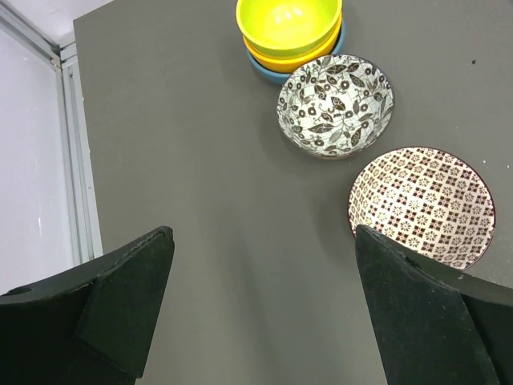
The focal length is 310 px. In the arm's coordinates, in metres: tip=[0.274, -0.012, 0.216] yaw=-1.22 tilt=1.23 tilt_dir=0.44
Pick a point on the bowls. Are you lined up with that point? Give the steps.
Bowls: pixel (335, 103)
Spot straight below the gripper: (309, 272)
Offset right in the image ≈ 0.041 m
Offset up in the image ≈ 0.188 m
Image right, in the arm's axes = (cos(yaw), sin(yaw)) = (cos(-1.22), sin(-1.22)) = (0.344, -0.939)
Image up, in the arm's axes = (-sin(yaw), cos(yaw)) = (0.939, 0.344)
Move = offset right · image right + offset up · image up = 0.041 · (0.344, -0.939) + 0.188 · (0.939, 0.344) = (0.191, 0.026) m
New position = tip + move = (0.274, -0.012) + (0.191, 0.026) = (0.465, 0.014) m
Length of the move = √(0.191² + 0.026²) = 0.193 m
Lined up (within 0.02 m)? 0.193 ≥ 0.02, so no
